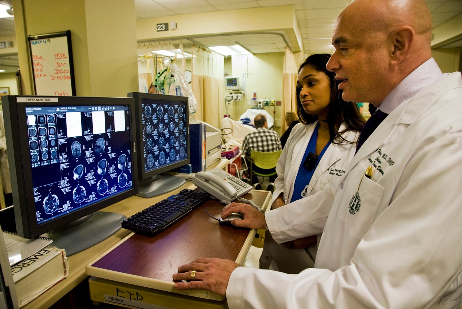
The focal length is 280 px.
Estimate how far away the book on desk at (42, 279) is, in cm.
72.1
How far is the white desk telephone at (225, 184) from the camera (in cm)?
142.2
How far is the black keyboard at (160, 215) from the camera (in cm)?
113.0
